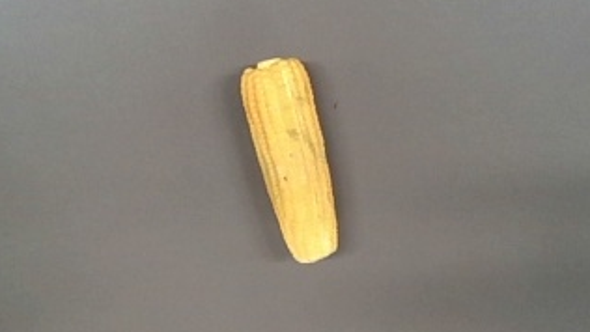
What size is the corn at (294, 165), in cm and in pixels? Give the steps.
Actual size ≈ 15.5 cm
Opposite edges: (268, 60), (318, 260)
Size in the image = √((318 − 268)² + (260 − 60)²) = 206 px
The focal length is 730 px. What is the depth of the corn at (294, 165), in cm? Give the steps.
Depth = focal length × actual size ÷ size in the image = 730 × 15.5 ÷ 206 = 54.9 cm
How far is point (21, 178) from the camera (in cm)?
57.9
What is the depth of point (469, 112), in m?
0.559
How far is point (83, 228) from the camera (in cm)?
58.7
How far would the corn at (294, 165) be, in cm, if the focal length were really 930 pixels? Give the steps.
Depth = focal length × actual size ÷ size in the image = 930 × 15.5 ÷ 206 = 70.0 cm
